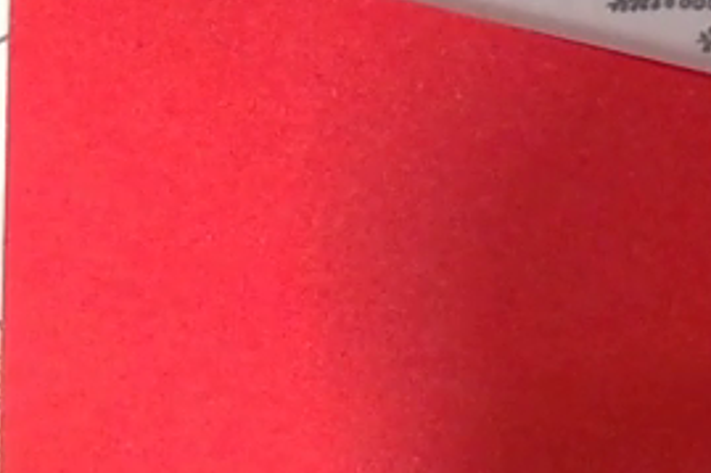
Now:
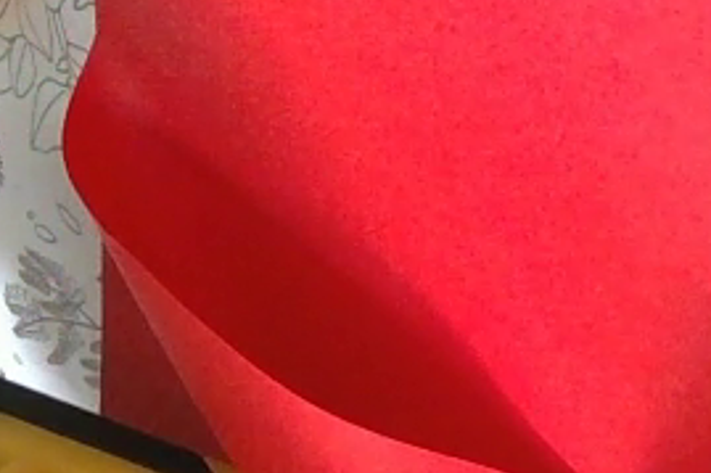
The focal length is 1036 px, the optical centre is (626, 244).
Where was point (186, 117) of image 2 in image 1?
out of view
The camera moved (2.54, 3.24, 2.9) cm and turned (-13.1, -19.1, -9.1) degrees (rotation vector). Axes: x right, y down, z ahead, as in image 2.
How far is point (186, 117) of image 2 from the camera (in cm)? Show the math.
Match in image 1: out of view, so can't triangulate
Estimated depth ≈ 10.7 cm
